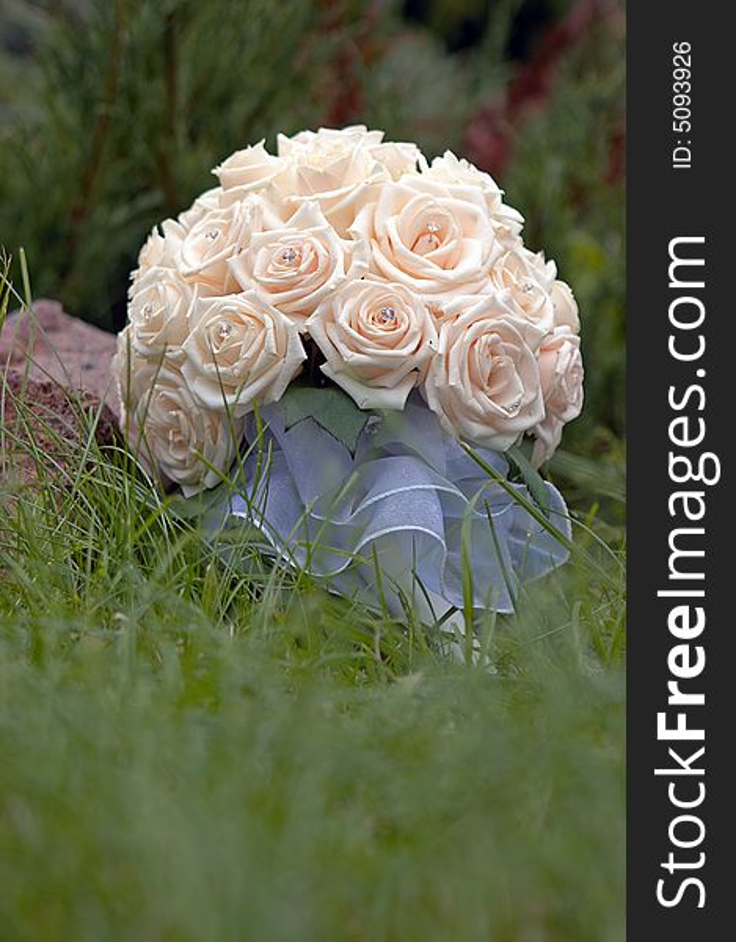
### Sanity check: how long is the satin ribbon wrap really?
6.6 in

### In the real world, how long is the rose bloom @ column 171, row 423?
3.6 in

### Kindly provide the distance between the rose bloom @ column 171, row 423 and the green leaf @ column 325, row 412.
3.5 in

